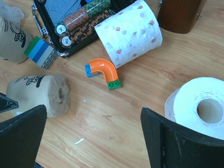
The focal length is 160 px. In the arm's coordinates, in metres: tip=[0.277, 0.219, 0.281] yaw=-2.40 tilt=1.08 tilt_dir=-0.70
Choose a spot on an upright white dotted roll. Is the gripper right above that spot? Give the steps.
Upright white dotted roll: pixel (209, 109)
Where the gripper would land: (124, 116)
Offset right in the picture ~ 0.153 m
Offset up in the picture ~ 0.005 m
Picture right, in the arm's axes = (cos(yaw), sin(yaw)) = (cos(-2.40), sin(-2.40)) = (-0.737, -0.675)
Picture up, in the arm's axes = (-sin(yaw), cos(yaw)) = (0.675, -0.737)
Move = offset right * picture right + offset up * picture up = 0.153 * (-0.737, -0.675) + 0.005 * (0.675, -0.737) = (-0.109, -0.107) m
Goal = tip + move = (0.277, 0.219) + (-0.109, -0.107) = (0.168, 0.112) m
Distance to move = sqrt((-0.109)**2 + (-0.107)**2) = 0.153 m
Lined up (within 0.02 m)? 0.153 >= 0.02, so no
